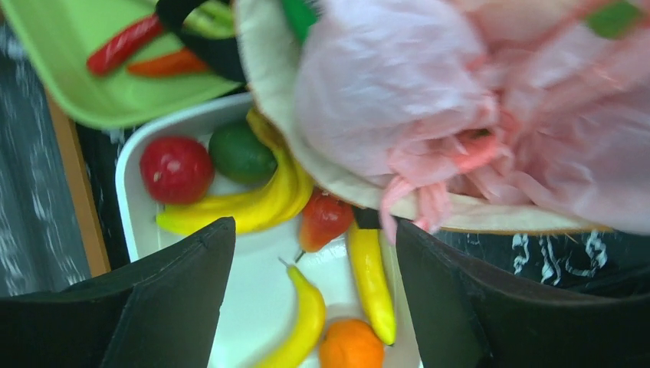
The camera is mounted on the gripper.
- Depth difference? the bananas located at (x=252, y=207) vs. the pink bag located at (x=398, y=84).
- 19.9 centimeters
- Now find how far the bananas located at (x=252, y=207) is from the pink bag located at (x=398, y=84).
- 23.5 centimeters
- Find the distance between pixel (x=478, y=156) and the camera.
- 21.1 centimeters
